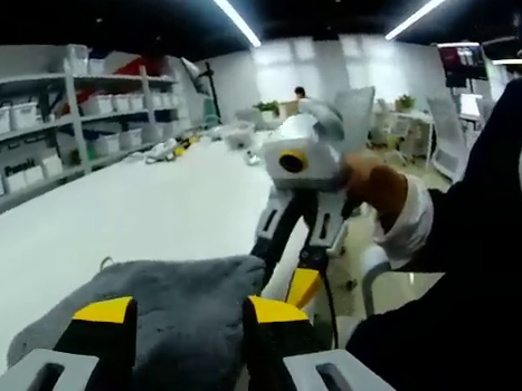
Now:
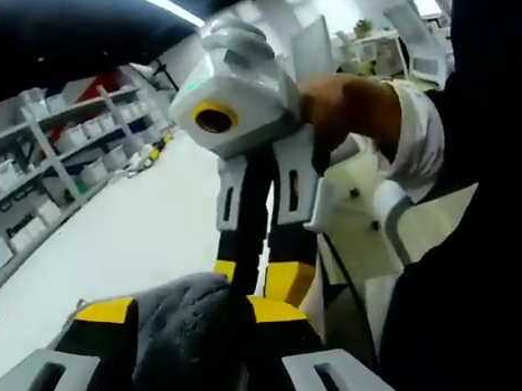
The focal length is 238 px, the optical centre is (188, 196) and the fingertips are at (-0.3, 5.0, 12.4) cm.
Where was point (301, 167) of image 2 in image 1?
[333, 212]
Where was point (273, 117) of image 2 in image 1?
[327, 176]
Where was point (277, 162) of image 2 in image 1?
[318, 205]
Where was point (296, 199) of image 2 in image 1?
[325, 232]
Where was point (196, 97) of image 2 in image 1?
[287, 145]
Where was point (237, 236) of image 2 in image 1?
[270, 244]
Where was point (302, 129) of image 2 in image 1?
[341, 189]
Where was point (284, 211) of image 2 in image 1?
[315, 237]
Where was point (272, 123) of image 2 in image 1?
[325, 179]
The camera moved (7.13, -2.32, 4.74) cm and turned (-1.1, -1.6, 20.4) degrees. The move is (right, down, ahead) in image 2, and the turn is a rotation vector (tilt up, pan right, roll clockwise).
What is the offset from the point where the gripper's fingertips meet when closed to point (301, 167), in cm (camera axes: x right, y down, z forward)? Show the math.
In image 1: (333, 212)
Lens distortion: too large to triangulate
Depth by eye ≈ 13.0 cm
Right of the camera ≈ 6.7 cm
Down from the camera ≈ -1.7 cm
Offset = (right, down, depth) − fingertips = (6.7, -1.7, 13.0) − (-0.3, 5.0, 12.4) = (7.0, -6.7, 0.6) cm
Is that point where the fingertips would close? no
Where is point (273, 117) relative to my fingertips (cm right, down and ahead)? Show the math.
In image 1: (327, 176)
Lens distortion: too large to triangulate
Depth by eye ≈ 13.3 cm
Right of the camera ≈ 5.2 cm
Down from the camera ≈ -4.8 cm
Offset = (right, down, depth) − fingertips = (5.2, -4.8, 13.3) − (-0.3, 5.0, 12.4) = (5.5, -9.8, 0.9) cm
Is that point where the fingertips would close? no
